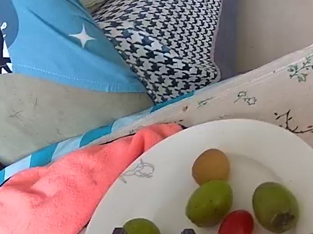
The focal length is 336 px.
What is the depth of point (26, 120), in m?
0.461
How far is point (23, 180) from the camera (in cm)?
40.3
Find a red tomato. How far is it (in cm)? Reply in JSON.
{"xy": [236, 229], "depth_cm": 20.4}
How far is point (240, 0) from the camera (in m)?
1.073
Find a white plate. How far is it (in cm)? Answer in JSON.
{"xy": [312, 166], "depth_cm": 20.4}
